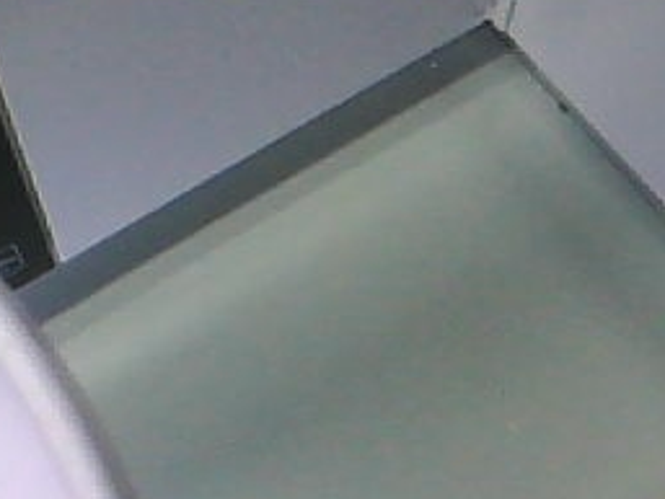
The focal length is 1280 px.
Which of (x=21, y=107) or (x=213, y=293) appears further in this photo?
(x=213, y=293)

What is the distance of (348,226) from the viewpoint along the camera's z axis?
1.291 metres

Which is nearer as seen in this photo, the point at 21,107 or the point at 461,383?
the point at 21,107

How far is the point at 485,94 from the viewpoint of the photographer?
4.459 ft

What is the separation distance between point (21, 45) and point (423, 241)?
549mm

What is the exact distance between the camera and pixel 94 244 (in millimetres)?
1127

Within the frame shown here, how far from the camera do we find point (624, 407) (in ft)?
4.019

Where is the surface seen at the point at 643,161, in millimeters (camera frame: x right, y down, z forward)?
(269, -77, 1176)

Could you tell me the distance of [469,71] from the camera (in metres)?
1.348

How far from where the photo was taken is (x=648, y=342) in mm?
1255

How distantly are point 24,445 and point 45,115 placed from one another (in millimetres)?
827

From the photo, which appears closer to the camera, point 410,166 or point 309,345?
point 309,345

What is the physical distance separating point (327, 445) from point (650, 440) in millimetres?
293

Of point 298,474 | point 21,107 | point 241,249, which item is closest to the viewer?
point 21,107

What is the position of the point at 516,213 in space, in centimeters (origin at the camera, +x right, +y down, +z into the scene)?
(18.0, -3.6, 130.9)

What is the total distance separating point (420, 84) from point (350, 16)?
0.754 ft

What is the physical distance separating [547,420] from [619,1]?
38.4cm

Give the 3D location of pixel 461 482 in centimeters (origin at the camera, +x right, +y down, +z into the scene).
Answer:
(11.6, 21.2, 118.3)

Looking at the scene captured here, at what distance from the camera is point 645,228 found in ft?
4.285

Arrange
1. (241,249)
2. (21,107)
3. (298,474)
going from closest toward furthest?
1. (21,107)
2. (298,474)
3. (241,249)

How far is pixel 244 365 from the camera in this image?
121.9 cm

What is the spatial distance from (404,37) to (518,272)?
10.40 inches

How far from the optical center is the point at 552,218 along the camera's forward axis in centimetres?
130.8
